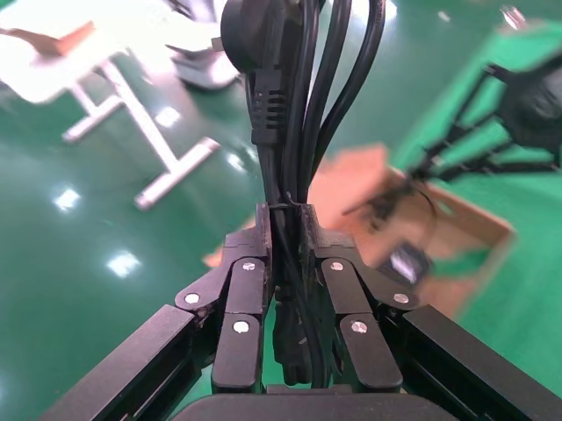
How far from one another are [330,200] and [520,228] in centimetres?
25.5

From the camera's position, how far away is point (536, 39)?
2.360ft

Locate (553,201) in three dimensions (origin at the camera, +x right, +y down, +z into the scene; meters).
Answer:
(0.365, -0.012, 0.526)

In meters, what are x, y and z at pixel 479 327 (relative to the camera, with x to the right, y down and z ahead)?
(0.233, 0.138, 0.456)

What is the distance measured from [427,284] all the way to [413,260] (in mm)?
34

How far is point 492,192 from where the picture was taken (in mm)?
556

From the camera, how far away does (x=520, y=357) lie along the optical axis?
0.429 metres

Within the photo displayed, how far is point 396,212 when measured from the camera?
22.66 inches

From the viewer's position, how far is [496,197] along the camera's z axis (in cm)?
54.9

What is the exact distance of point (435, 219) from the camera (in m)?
0.552

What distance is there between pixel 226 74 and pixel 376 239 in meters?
1.846

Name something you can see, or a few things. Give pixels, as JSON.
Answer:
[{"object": "bundled black power cord", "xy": [302, 105]}]

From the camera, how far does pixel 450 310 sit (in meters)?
0.468

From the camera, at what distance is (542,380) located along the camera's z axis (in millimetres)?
412

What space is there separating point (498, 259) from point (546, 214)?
11.7 cm
